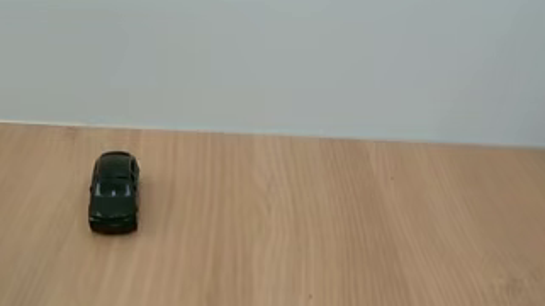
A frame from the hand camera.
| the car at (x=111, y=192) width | 27 millimeters. |
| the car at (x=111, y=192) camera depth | 377 millimeters. |
